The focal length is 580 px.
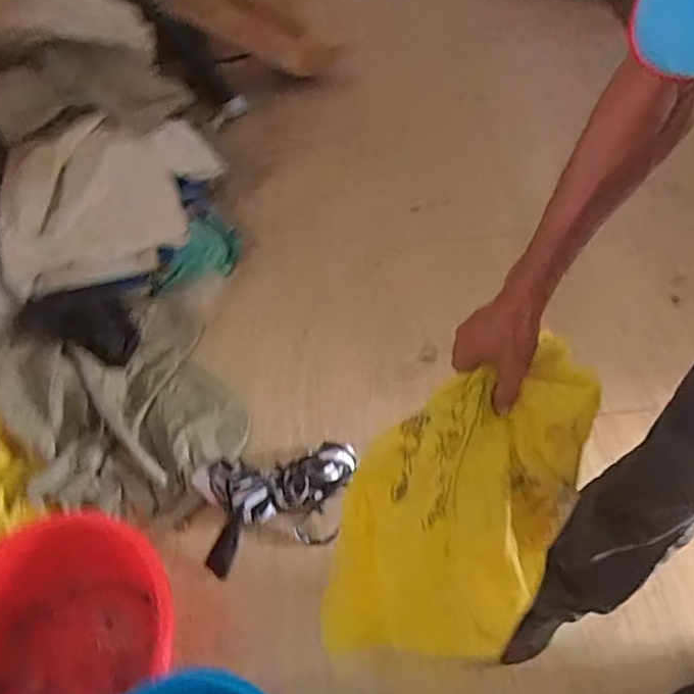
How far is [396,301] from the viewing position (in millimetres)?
1554

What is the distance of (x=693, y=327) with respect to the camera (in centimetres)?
141.3

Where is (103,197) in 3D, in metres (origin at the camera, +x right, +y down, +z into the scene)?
(-0.614, -0.376, 1.457)

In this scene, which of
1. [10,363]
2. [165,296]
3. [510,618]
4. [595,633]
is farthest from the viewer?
[165,296]

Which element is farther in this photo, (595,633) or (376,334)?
(376,334)

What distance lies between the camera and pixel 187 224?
5.084 feet

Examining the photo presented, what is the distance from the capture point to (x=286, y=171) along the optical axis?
1.93 metres

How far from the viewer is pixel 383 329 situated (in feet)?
4.92

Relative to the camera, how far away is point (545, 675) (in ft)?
3.23

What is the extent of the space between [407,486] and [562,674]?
63.8cm

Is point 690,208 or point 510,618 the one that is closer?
point 510,618

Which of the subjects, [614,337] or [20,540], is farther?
[614,337]

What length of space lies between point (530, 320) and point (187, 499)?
2.975ft

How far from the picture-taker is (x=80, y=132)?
1476mm

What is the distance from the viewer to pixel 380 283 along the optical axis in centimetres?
159.0

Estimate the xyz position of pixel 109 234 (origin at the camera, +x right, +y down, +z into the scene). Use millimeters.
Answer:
(-600, -285, 1459)

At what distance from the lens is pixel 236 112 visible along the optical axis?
199.7cm

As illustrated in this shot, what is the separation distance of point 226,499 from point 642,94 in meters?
0.99

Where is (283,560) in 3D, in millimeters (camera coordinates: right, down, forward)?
(-129, 429, 1157)

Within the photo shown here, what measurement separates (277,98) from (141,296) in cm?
99.1

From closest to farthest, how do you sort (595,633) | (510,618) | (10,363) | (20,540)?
1. (510,618)
2. (595,633)
3. (20,540)
4. (10,363)

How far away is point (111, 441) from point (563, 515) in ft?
3.27

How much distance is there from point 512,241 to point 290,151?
84.2 centimetres
